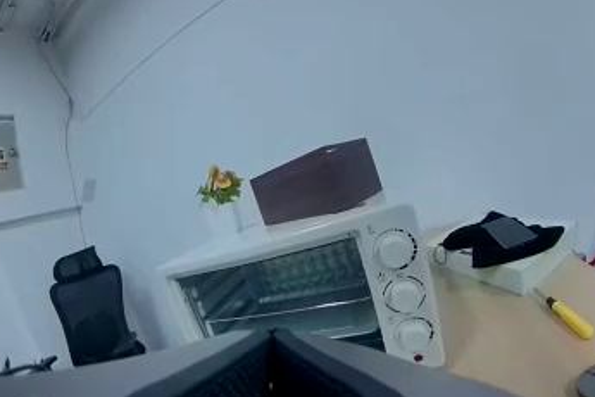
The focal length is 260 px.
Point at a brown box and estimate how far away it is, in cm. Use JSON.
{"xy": [331, 178], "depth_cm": 36.5}
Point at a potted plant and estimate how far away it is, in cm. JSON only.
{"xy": [219, 194], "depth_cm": 55.6}
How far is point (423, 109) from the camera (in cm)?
92.6
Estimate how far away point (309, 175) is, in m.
0.393
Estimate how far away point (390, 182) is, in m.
1.021
